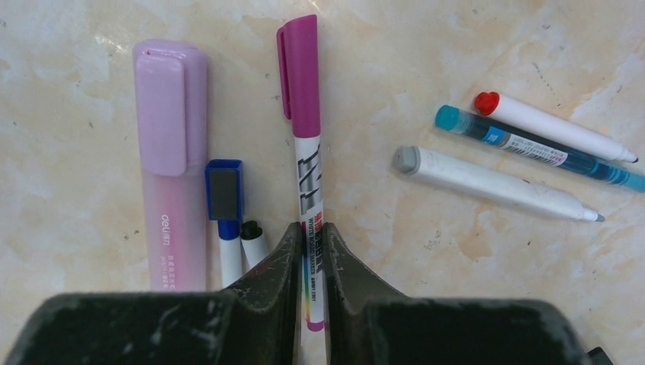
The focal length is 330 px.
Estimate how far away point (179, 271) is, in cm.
13.9
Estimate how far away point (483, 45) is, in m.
0.128
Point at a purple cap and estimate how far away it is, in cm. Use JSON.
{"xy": [297, 34], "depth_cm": 11.0}
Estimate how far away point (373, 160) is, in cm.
14.2
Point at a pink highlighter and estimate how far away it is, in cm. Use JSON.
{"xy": [171, 72], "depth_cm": 10.6}
